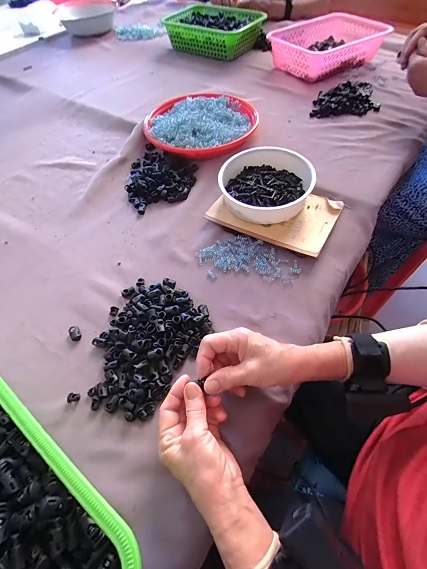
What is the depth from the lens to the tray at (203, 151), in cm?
65.1
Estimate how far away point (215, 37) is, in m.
0.85
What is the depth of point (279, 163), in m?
0.49
